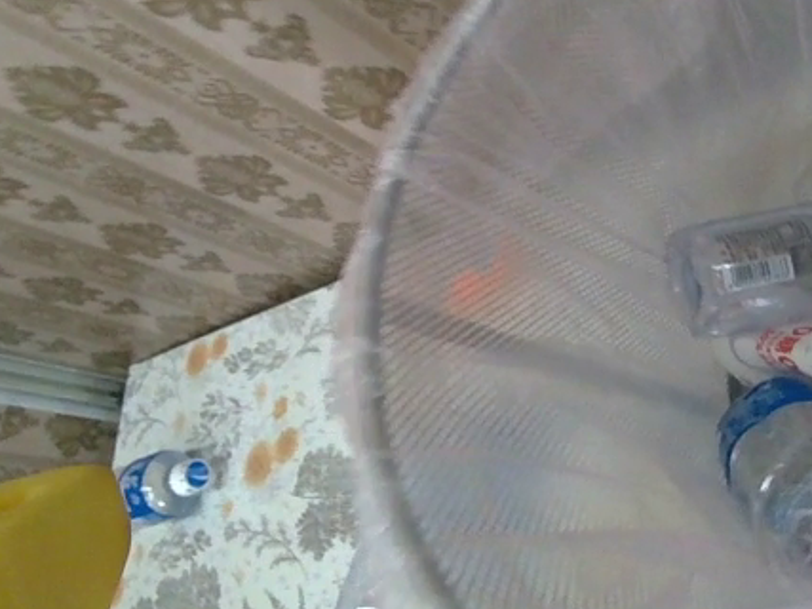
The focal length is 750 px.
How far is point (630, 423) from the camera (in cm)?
30.7
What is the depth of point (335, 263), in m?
0.708
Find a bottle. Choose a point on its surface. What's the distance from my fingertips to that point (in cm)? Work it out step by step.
Where the fingertips would meet: at (496, 497), depth ≈ 9.3 cm
Bottle: at (162, 486), depth ≈ 68.6 cm
Ahead = object depth − fingertip depth = 68.6 − 9.3 = 59.3 cm
Right of the fingertips ≈ -30.3 cm
Down from the fingertips ≈ 21.7 cm
Total distance = √(ahead² + right² + down²) = √(59.3² + (-30.3)² + 21.7²) = 70.0 cm
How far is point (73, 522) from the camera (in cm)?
8.3
